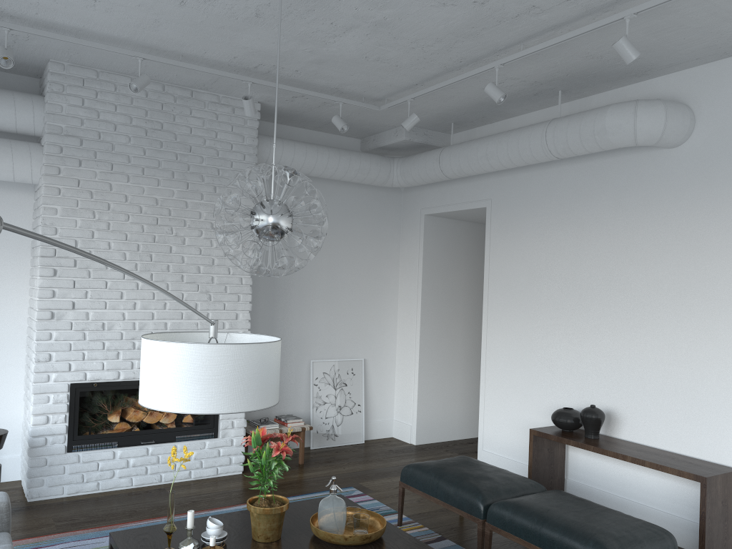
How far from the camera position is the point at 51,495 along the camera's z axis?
4651 millimetres

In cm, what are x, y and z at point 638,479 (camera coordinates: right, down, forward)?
(194, 146, 451)

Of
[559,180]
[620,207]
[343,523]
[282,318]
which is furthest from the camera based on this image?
[282,318]

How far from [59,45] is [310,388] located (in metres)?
3.75

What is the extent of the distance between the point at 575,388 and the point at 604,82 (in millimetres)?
2341

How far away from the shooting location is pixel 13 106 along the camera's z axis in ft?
15.1

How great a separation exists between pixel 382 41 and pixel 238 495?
11.4 feet

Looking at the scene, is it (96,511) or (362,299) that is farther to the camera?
(362,299)

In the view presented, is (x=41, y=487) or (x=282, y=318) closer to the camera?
(x=41, y=487)

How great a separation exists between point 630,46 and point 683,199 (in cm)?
142

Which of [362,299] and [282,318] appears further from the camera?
[362,299]

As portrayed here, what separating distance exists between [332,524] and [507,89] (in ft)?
11.4

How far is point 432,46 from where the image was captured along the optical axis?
162 inches

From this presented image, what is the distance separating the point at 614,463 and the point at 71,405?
13.3ft

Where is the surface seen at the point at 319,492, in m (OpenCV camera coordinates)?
(-0.36, 1.72, 5.02)

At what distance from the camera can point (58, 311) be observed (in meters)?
4.68

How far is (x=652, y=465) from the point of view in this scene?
3.97 metres

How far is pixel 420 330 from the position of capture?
22.1ft

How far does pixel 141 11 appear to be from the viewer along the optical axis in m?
3.76

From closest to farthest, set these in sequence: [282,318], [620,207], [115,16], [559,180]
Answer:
[115,16], [620,207], [559,180], [282,318]

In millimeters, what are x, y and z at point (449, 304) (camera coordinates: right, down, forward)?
(920, 325, 6940)

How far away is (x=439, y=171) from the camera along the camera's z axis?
591 centimetres

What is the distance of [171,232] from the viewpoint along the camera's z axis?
5.11 m
